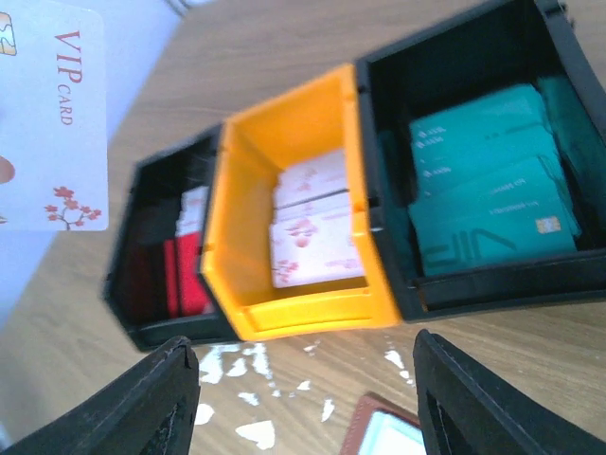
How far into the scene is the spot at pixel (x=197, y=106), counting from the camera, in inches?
Depth: 20.5 inches.

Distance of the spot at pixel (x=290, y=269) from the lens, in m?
Looks like 0.299 metres.

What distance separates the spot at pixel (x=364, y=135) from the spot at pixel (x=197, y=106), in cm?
roughly 36.1 centimetres

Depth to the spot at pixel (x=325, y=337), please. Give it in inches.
I'd say 11.0 inches.

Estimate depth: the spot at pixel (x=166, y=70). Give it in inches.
The depth is 24.7 inches.

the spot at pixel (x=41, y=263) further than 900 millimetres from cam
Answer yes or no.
no

